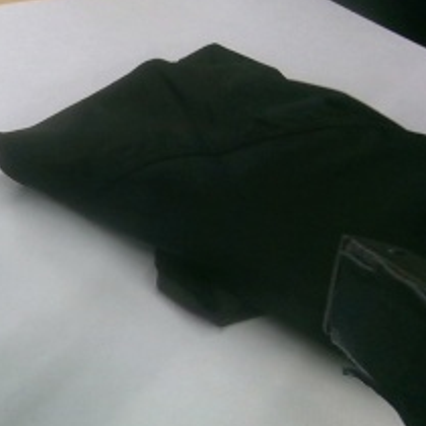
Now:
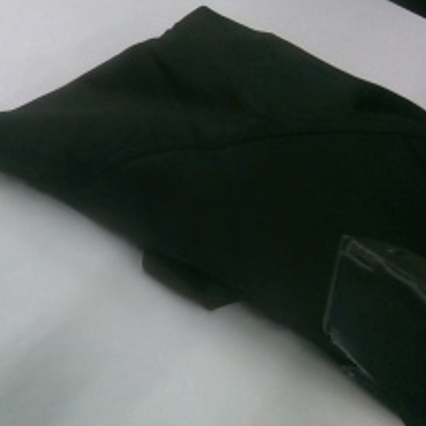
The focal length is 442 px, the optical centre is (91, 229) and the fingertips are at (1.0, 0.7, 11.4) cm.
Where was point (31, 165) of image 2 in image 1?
[51, 175]
